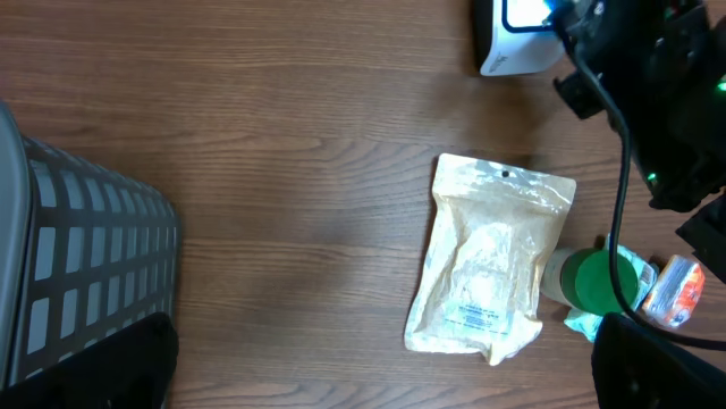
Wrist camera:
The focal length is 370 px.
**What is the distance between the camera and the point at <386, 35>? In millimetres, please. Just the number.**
442

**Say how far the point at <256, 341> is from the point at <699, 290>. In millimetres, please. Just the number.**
505

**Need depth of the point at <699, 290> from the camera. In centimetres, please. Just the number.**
41.3

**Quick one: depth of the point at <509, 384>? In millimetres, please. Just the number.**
436

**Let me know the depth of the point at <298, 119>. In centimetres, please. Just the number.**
43.1

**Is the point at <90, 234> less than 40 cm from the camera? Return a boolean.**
true

